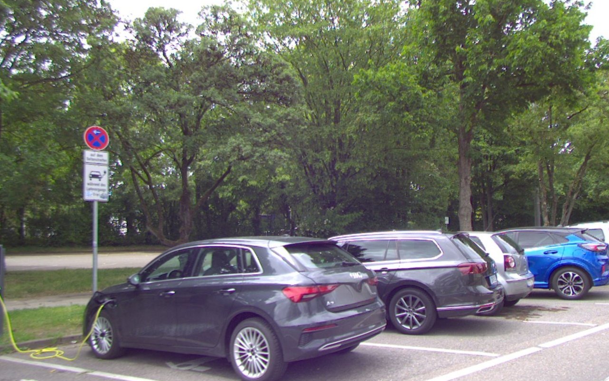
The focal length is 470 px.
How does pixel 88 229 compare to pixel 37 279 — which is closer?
pixel 37 279

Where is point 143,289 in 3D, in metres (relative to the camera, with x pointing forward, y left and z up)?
(5.51, 1.91, -1.12)

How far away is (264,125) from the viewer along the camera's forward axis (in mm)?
14280

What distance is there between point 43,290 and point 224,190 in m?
19.9

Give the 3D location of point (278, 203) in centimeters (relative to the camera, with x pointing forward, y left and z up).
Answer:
(3381, 186, -92)

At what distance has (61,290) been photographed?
487 inches

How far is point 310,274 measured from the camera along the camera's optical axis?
441cm

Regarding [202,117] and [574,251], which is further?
[202,117]

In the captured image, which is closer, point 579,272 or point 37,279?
point 579,272

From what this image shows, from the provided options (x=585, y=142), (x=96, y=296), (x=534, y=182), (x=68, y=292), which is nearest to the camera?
(x=96, y=296)

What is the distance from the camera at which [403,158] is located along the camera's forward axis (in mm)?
21039

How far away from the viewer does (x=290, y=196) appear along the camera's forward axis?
106ft

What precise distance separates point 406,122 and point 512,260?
8.88 meters

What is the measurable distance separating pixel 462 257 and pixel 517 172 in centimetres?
1915

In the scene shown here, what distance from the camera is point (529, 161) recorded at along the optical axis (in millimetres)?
20958

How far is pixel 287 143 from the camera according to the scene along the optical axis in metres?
14.9

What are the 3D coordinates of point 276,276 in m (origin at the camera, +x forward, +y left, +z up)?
(4.60, 0.27, -0.81)

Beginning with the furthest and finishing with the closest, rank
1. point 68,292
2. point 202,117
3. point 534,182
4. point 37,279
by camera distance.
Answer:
1. point 534,182
2. point 202,117
3. point 37,279
4. point 68,292

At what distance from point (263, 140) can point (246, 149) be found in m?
1.45

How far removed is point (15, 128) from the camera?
1697 centimetres

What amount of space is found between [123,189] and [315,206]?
1691cm

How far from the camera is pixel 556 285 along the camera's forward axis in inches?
397

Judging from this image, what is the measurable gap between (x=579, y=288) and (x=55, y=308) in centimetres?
1041
